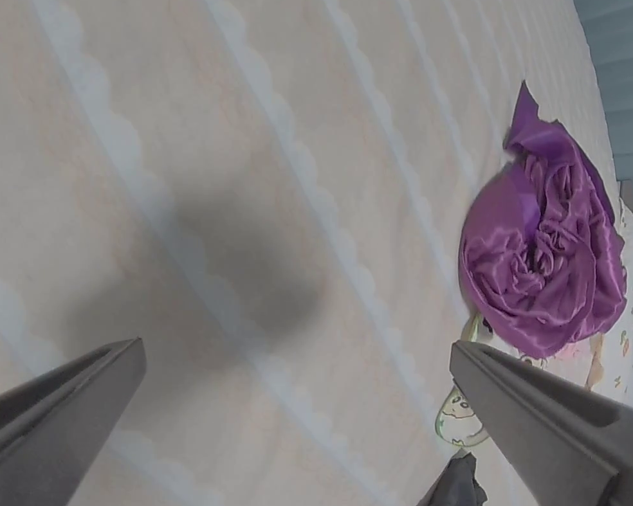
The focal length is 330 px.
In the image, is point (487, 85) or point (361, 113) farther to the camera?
point (487, 85)

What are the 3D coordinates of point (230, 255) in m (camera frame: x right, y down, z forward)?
(-0.041, 0.002, 0.158)

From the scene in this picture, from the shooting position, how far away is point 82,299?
0.119 meters

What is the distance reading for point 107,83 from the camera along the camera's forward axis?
4.38 inches

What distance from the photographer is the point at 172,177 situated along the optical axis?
0.135 meters

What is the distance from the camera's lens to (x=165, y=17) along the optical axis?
119 mm

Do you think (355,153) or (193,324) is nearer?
(193,324)

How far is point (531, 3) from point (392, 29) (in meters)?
0.437

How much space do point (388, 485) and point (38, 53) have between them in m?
0.374

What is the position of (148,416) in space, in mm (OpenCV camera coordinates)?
(-76, 80, 142)

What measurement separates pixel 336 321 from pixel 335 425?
0.244ft

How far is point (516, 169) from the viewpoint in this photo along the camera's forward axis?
0.304m

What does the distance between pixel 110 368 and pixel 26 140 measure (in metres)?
0.096

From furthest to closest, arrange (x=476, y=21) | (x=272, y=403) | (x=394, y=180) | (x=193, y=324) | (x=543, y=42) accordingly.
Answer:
(x=543, y=42) > (x=476, y=21) > (x=394, y=180) > (x=272, y=403) > (x=193, y=324)

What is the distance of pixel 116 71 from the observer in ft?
0.369

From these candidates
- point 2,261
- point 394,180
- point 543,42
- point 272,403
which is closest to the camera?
point 2,261

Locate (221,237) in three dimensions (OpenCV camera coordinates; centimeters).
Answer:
(-4.4, -0.7, 15.4)

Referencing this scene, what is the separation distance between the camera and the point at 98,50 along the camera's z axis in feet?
0.347

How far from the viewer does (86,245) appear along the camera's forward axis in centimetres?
11.8

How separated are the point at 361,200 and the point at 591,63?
3.718ft

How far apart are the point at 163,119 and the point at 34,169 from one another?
0.191ft

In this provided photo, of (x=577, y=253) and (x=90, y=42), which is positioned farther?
(x=577, y=253)

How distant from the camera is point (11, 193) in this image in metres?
0.097
